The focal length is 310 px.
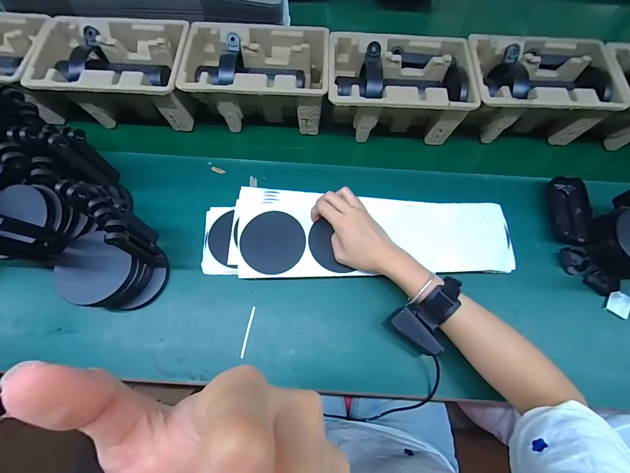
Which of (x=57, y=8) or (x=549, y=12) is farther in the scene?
(x=549, y=12)

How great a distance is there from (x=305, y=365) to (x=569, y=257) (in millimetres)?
423

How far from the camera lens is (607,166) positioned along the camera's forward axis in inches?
22.87

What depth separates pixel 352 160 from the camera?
58.2 cm

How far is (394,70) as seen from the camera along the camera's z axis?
512 mm

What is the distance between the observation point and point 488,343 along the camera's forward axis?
0.360 meters

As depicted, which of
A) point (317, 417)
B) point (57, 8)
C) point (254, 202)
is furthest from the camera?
point (57, 8)

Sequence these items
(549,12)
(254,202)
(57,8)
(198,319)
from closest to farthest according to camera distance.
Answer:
1. (198,319)
2. (254,202)
3. (57,8)
4. (549,12)

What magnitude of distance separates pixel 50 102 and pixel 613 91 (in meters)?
0.921

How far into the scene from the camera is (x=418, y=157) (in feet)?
1.925

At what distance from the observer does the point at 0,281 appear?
44.0cm

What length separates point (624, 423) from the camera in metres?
0.588

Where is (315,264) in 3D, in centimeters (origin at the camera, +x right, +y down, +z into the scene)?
(0.1, 4.1, 44.6)

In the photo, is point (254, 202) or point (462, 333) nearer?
point (462, 333)

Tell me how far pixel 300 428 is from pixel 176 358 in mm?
382

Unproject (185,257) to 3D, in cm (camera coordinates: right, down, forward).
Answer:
(-19.6, 3.1, 46.6)

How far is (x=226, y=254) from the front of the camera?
0.456 metres

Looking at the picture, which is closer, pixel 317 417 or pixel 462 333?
pixel 317 417

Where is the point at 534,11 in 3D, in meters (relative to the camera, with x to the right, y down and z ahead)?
(0.676, -0.692, 0.954)

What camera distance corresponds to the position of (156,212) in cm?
49.7

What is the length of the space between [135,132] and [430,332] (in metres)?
0.603

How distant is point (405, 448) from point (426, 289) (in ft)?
0.810

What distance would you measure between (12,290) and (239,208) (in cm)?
33.2
